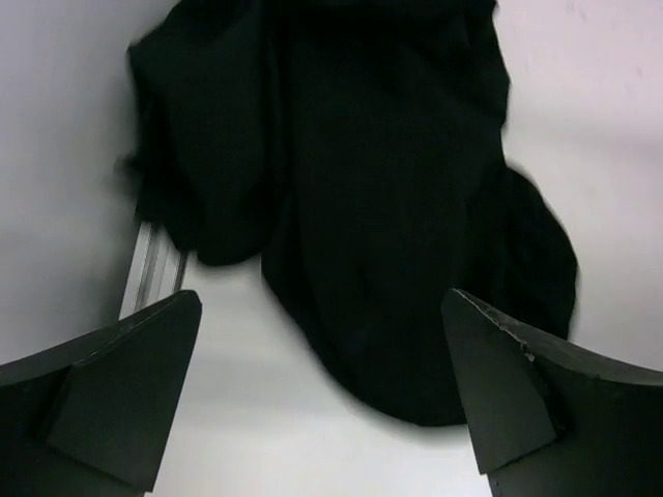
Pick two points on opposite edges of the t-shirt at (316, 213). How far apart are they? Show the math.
True size ≈ 27.3 cm
Opposite edges: (137, 213), (551, 213)
Size in pixels = 551 - 137 = 414 px
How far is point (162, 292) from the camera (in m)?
0.280
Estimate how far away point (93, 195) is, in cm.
29.6
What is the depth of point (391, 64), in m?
0.238
